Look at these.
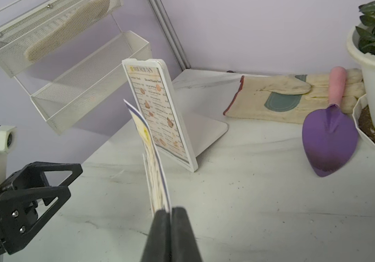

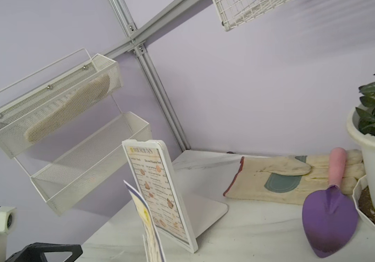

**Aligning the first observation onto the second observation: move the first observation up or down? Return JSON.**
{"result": "down"}

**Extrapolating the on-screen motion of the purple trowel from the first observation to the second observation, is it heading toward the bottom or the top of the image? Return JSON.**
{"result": "the bottom"}

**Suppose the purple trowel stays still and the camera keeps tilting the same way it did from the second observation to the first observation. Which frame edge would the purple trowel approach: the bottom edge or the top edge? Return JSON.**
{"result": "the top edge"}

